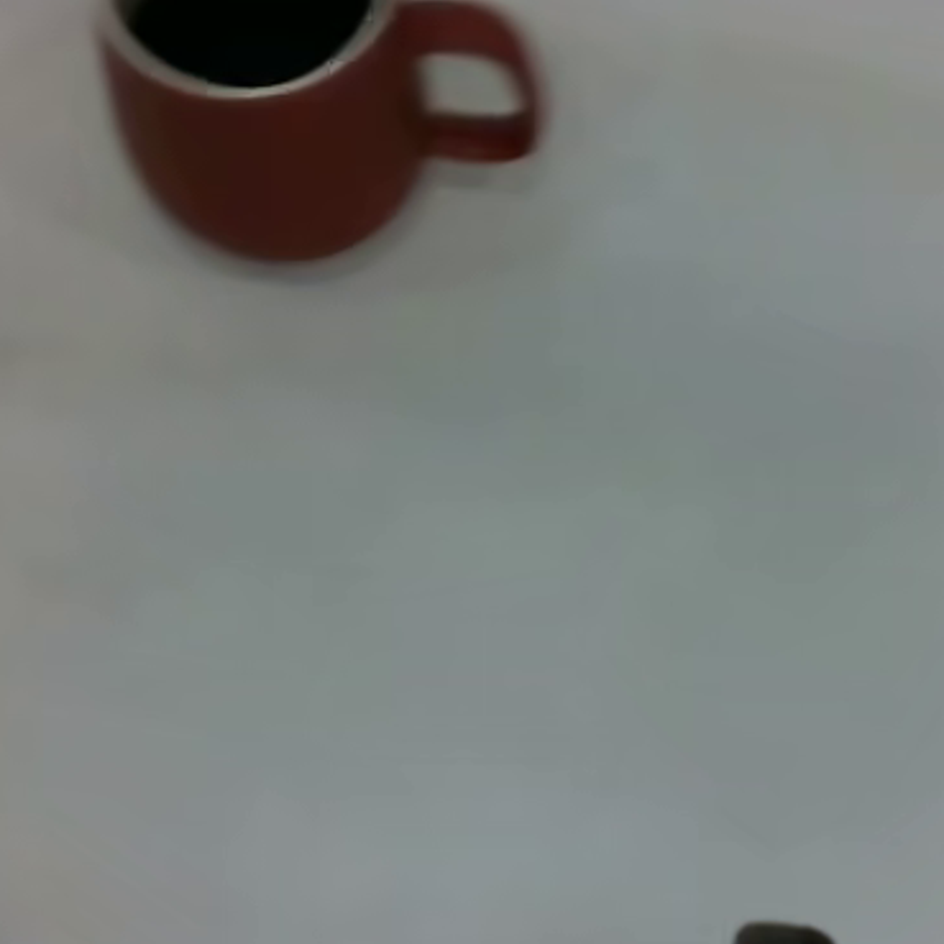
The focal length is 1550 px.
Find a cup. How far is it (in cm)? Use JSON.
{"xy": [287, 170], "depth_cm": 43.7}
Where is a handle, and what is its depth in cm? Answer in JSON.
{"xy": [441, 29], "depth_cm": 45.5}
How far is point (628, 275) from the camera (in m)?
0.497
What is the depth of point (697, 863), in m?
0.444
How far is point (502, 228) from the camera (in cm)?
49.9
